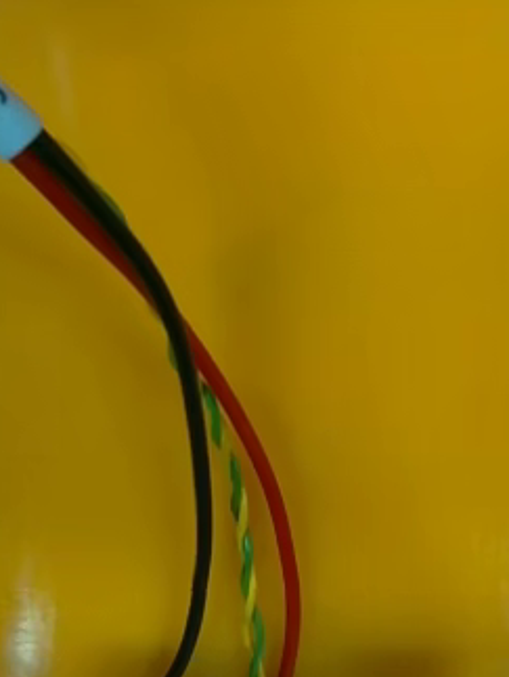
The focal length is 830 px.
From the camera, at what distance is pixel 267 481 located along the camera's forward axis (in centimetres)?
10.3

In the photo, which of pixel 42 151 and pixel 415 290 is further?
pixel 415 290

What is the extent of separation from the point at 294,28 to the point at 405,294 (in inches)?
1.25

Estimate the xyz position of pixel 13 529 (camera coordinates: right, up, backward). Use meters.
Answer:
(-0.031, -0.024, -0.107)

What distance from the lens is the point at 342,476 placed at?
0.338ft

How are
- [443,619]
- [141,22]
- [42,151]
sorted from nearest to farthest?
1. [42,151]
2. [141,22]
3. [443,619]

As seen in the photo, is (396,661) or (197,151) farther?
(396,661)

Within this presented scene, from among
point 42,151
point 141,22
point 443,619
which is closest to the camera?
point 42,151

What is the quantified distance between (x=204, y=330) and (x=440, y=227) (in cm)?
3.0

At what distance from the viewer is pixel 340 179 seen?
9.1 cm

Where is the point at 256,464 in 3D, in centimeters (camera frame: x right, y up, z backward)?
(0.0, -1.5, -10.3)

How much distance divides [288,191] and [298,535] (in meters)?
0.044

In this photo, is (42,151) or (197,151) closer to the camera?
(42,151)

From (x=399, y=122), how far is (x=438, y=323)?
0.024 m

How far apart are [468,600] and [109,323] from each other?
0.059 m

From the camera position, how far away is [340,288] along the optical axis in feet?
0.312

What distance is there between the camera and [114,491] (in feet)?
0.343

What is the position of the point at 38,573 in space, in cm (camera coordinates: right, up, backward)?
(-2.8, -3.0, -10.9)

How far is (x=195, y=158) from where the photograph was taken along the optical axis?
9.1 centimetres

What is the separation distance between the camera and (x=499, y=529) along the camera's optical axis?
0.344 feet

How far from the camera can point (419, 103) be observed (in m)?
0.088

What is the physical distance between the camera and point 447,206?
3.61 inches

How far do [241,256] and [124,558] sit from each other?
4.3 cm
